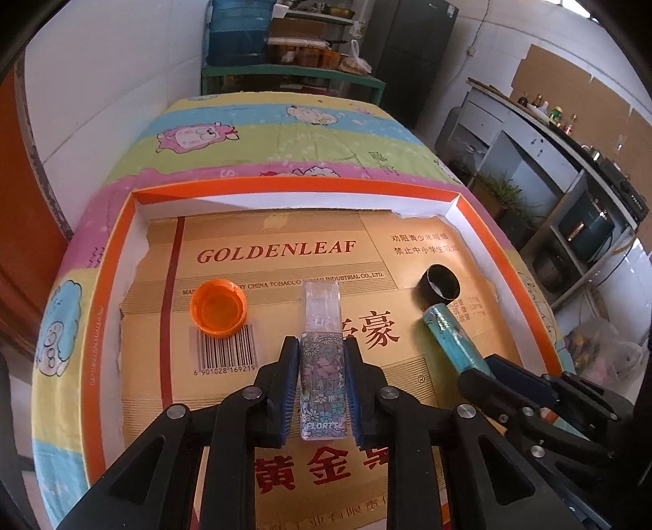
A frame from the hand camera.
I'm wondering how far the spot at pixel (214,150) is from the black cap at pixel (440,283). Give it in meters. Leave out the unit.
0.27
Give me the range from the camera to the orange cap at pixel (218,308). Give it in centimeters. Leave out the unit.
13
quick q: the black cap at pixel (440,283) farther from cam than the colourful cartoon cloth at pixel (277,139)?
nope
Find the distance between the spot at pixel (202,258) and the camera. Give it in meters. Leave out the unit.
0.15
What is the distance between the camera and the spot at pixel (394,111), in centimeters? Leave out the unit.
182
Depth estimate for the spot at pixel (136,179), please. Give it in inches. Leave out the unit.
8
